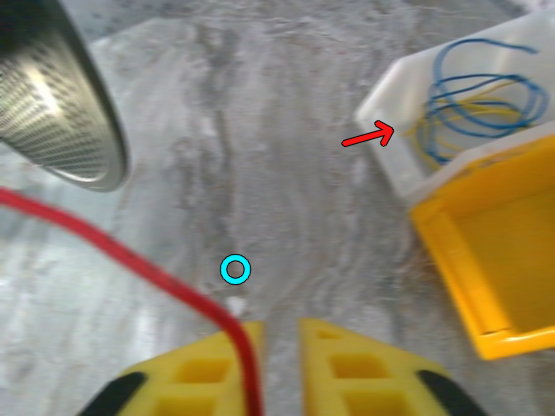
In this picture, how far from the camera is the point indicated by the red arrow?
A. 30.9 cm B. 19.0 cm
A.
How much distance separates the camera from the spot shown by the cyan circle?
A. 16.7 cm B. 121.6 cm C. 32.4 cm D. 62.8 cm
C.
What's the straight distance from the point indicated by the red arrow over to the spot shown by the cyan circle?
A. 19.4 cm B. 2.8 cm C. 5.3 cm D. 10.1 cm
A.
